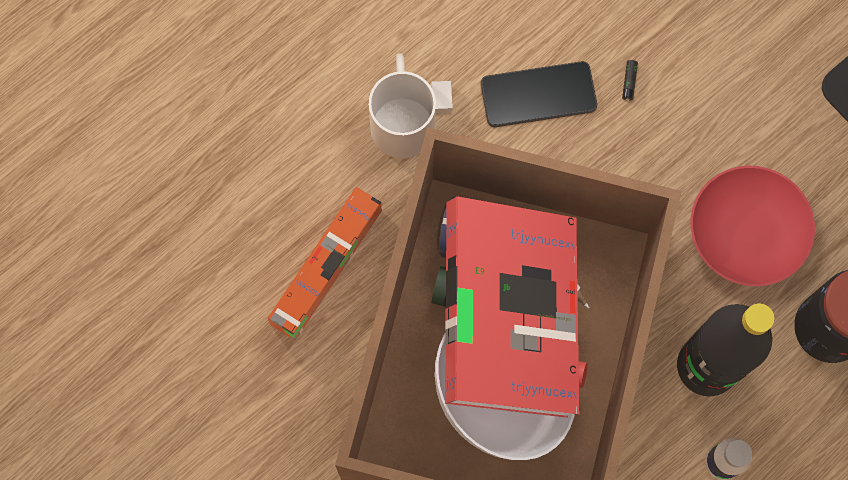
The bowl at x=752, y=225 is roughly fifteen centimetres across.
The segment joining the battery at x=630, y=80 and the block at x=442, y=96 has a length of twenty-four centimetres.
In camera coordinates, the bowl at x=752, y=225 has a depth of two hundred two centimetres.
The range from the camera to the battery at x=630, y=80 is two hundred five centimetres.
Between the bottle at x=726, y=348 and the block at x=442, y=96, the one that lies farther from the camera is the block.
